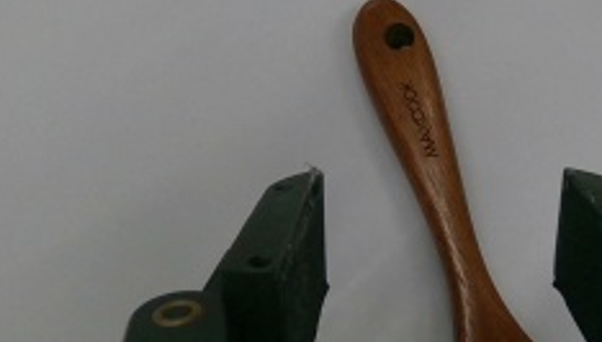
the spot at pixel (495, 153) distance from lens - 16.9 cm
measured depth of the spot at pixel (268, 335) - 7.4 cm
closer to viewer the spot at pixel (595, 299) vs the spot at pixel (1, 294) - the spot at pixel (595, 299)
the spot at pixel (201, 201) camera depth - 17.7 cm
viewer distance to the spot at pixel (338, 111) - 18.0 cm
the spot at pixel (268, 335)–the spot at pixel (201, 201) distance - 10.7 cm
